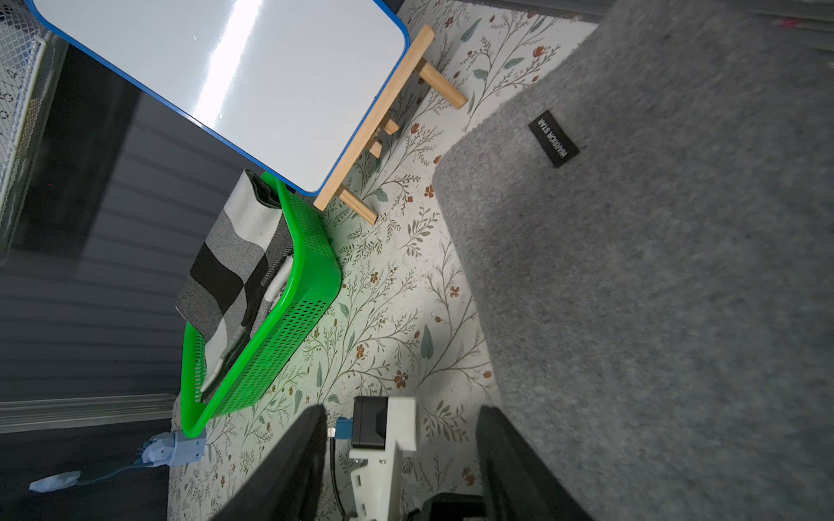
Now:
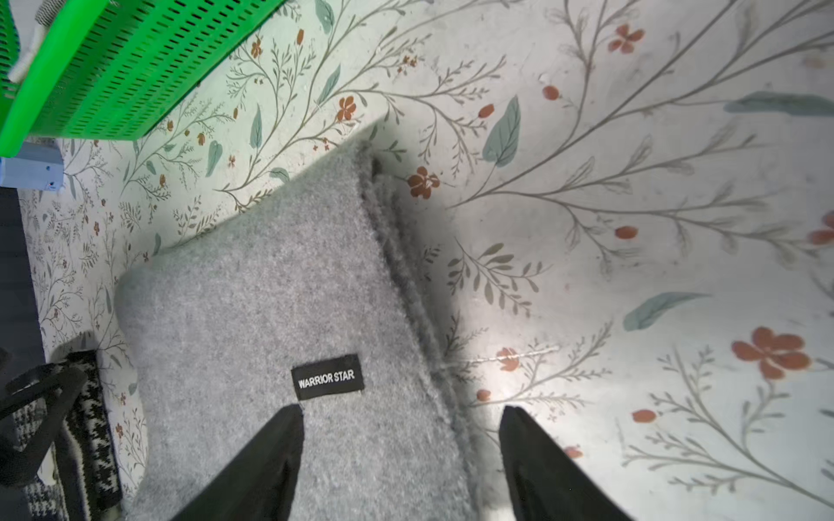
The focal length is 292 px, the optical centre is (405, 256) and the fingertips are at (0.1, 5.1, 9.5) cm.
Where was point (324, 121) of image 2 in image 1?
[351, 360]
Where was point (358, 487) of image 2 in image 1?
out of view
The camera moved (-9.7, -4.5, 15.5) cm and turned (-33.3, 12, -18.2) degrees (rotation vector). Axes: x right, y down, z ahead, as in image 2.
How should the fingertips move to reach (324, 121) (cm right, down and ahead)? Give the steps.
Same point in image 1: (351, 360)
Lens distortion: small
Without the rotation = (351, 360) rotated by (33.3, -12, 18.2) degrees = (281, 154)
Parallax in x = 281 - 324 = -43 px
Pixels from centre = 281 - 405 = -124 px
Depth = (focal length · move right - pixels from centre · move ahead) / parallax = (292 · (-9.7) - (-124) · 15.5) / (-43) = (-2832.4 - (-1922)) / (-43) = -910.4 / (-43) = 21.2 cm
Right of the camera ≈ -5.9 cm
Down from the camera ≈ -9.1 cm
Offset = (right, down, depth) - fingertips = (-5.9, -9.1, 21.2) - (0.1, 5.1, 9.5) = (-6.0, -14.2, 11.7) cm
Between the fingers? no
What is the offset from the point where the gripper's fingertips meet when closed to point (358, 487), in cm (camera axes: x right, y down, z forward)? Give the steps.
Same point in image 1: out of view, so can't triangulate
Estimated depth ≈ 16.1 cm
Right of the camera ≈ -2.6 cm
Down from the camera ≈ 11.9 cm
Offset = (right, down, depth) - fingertips = (-2.6, 11.9, 16.1) - (0.1, 5.1, 9.5) = (-2.7, 6.8, 6.6) cm
Between the fingers? no
